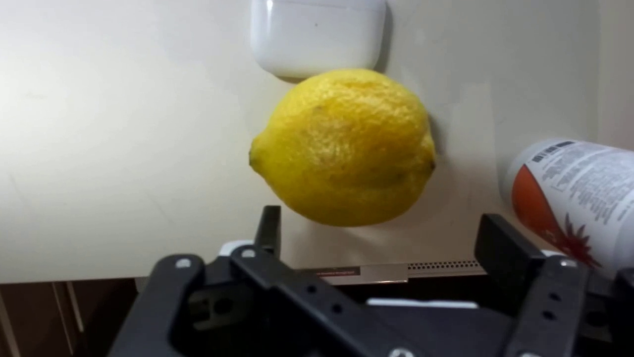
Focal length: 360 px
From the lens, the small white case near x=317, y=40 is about 0.161 meters away.
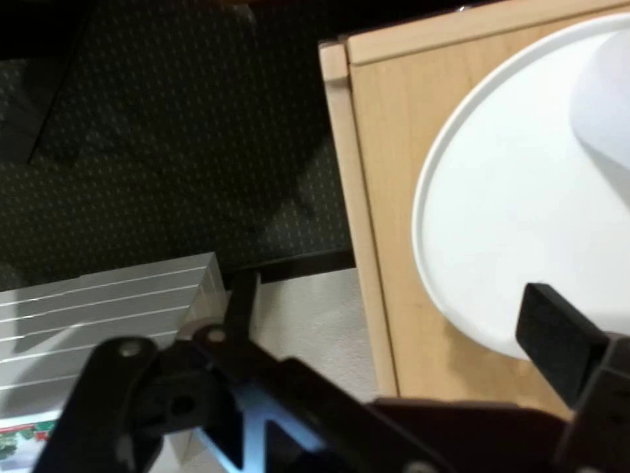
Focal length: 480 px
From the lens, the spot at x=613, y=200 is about 0.369 meters away.
